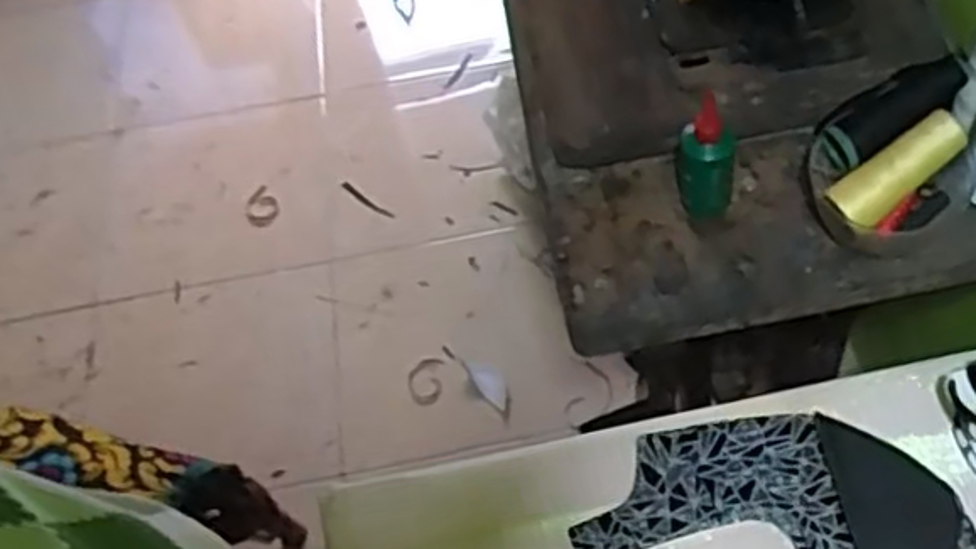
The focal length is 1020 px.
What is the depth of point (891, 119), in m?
0.768
